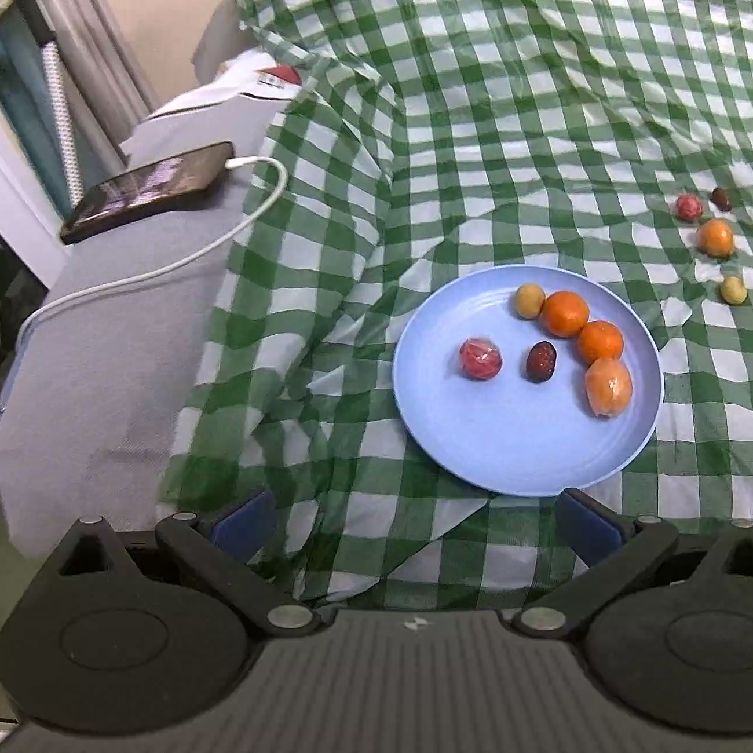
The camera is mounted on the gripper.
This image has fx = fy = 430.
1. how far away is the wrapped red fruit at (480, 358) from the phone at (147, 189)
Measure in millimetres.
Roughly 290 millimetres.
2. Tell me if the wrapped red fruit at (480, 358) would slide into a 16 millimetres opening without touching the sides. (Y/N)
N
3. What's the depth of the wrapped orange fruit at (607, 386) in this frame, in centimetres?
27.9 centimetres or so.
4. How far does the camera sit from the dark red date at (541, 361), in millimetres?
It's roughly 306 millimetres from the lens.
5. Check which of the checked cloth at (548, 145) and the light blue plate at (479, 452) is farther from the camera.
That's the checked cloth.
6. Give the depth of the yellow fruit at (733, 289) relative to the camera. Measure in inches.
Looks like 12.5 inches.
